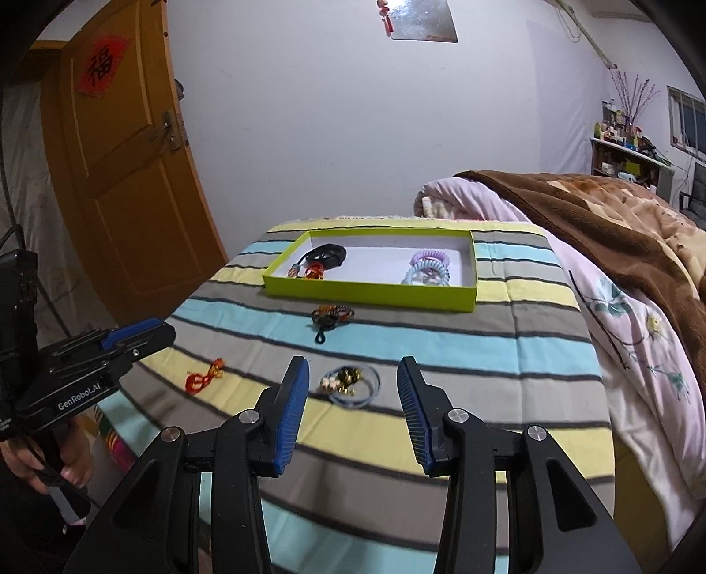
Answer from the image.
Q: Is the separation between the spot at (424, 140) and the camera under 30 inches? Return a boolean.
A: False
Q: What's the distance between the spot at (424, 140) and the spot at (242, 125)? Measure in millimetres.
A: 943 millimetres.
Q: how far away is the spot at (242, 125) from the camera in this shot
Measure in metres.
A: 1.067 metres.
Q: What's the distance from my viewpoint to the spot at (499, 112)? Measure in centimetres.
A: 114.5 centimetres.
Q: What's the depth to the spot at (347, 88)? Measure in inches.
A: 40.9 inches.
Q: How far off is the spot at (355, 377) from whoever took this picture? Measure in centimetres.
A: 23.9 centimetres.
